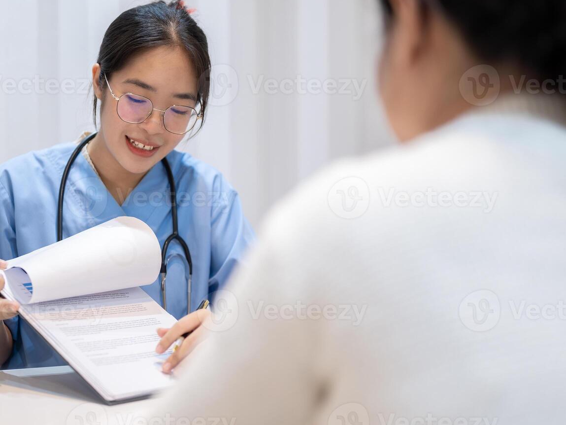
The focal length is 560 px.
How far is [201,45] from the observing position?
1296 millimetres

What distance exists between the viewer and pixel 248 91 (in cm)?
185

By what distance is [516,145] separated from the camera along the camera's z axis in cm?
39

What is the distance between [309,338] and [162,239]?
3.15ft

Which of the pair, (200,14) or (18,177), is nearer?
(18,177)

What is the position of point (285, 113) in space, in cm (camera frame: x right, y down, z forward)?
(1, -33, 191)

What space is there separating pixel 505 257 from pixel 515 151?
0.07 m

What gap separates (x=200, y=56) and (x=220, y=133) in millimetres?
554

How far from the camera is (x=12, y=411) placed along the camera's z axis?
74cm

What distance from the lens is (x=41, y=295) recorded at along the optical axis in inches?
33.1

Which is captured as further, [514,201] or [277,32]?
[277,32]

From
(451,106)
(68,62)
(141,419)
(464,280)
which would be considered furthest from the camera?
(68,62)

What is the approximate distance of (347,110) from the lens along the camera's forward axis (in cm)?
200

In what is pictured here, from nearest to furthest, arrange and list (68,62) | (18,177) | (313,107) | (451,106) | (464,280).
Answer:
(464,280) → (451,106) → (18,177) → (68,62) → (313,107)

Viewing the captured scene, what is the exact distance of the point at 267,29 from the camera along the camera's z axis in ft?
6.07

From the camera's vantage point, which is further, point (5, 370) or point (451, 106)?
point (5, 370)

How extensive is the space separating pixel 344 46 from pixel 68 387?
4.82ft

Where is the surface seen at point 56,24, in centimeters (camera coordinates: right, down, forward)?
(-64, -53, 157)

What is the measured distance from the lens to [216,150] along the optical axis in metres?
1.82

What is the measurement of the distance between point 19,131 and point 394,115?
141cm

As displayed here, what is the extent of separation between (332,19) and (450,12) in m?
1.59

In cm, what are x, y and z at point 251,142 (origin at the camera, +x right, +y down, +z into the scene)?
(-11, -23, 187)

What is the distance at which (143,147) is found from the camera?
1272mm
